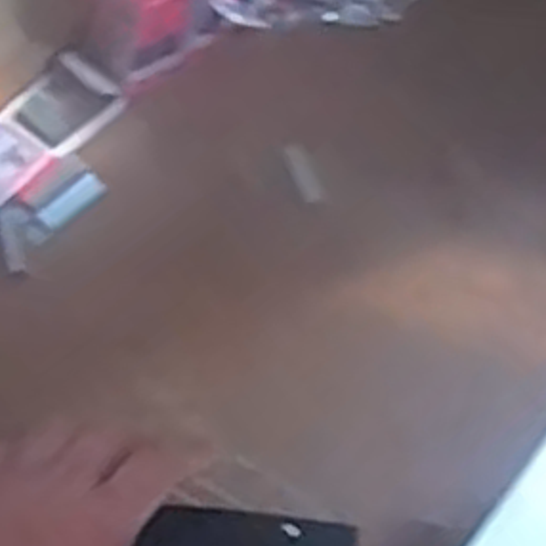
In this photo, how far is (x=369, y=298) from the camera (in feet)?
2.12

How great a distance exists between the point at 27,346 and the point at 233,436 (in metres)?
0.11

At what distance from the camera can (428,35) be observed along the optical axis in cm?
69.8

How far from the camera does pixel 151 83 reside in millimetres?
689

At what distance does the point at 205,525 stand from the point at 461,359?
14.7 centimetres

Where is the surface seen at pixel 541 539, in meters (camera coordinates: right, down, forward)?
(0.075, 0.075, 0.370)

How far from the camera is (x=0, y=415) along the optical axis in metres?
0.62

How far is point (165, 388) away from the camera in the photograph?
62.8cm

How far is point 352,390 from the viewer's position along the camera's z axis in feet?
2.06

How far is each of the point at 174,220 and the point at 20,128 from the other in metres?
0.09

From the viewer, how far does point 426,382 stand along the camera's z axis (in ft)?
2.06

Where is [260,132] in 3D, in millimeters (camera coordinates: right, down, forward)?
(-6, -71, 677)

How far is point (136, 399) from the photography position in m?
0.62

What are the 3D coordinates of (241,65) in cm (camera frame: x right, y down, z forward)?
(-1.6, -10.7, 69.1)

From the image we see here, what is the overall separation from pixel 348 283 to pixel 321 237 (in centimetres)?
2.8

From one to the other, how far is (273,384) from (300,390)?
0.51 inches

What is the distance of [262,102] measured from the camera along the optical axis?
26.92 inches

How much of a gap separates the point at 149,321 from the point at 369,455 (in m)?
0.12
